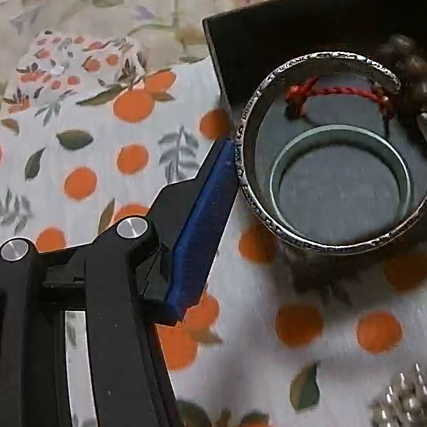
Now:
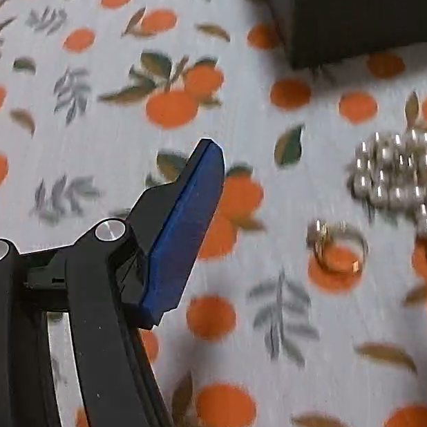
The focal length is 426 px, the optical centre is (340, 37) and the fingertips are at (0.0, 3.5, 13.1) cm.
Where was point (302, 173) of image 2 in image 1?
[323, 415]
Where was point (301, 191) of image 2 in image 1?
out of view
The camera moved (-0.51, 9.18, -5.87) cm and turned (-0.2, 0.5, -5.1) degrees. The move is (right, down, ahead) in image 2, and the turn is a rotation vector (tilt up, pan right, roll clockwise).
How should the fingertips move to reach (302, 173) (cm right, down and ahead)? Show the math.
In image 1: (323, 415)
Lens distortion: too large to triangulate
Estimated depth ≈ 18.1 cm
Right of the camera ≈ -1.7 cm
Down from the camera ≈ 6.0 cm
Offset = (right, down, depth) - fingertips = (-1.7, 6.0, 18.1) - (0.0, 3.5, 13.1) = (-1.7, 2.5, 5.0) cm
Is that point where the fingertips would close? no
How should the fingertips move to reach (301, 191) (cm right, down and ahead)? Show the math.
In image 1: out of view, so can't triangulate
Estimated depth ≈ 17.4 cm
Right of the camera ≈ -1.7 cm
Down from the camera ≈ 6.6 cm
Offset = (right, down, depth) - fingertips = (-1.7, 6.6, 17.4) - (0.0, 3.5, 13.1) = (-1.7, 3.1, 4.3) cm
Is that point where the fingertips would close? no
